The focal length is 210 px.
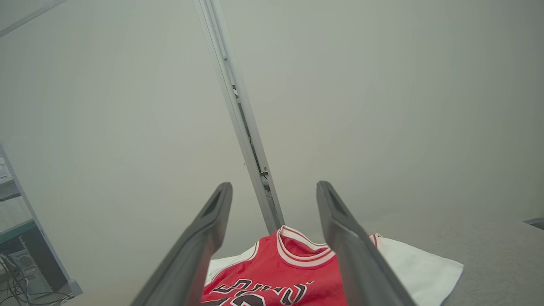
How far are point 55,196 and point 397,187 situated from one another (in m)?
1.228

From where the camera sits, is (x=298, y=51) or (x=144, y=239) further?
(x=144, y=239)

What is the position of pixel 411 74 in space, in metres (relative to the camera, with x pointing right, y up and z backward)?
(0.424, 0.233, -0.618)

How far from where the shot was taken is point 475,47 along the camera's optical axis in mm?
581

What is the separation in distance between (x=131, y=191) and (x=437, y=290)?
2.854ft

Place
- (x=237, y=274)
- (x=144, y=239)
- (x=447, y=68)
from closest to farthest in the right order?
(x=237, y=274), (x=447, y=68), (x=144, y=239)

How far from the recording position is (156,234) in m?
0.772

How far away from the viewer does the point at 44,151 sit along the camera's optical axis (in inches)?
28.51

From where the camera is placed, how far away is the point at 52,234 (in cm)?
78.5

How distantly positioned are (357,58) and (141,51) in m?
0.681

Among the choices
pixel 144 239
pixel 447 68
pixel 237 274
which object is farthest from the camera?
pixel 144 239

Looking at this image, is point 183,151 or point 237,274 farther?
point 183,151

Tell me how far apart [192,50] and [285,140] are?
415mm

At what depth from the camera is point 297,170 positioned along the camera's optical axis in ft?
2.319

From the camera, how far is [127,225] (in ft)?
2.532

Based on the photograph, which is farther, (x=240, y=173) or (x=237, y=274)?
(x=240, y=173)

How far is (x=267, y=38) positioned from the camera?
649 mm

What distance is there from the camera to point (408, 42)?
0.606m

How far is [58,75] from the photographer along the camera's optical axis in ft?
2.207

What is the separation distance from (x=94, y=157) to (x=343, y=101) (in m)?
0.876

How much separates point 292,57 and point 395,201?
574 mm

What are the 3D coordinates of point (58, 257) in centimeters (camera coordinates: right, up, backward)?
(-86.3, -43.1, -80.4)

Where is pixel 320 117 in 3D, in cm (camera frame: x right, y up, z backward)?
(15.9, 11.2, -67.1)
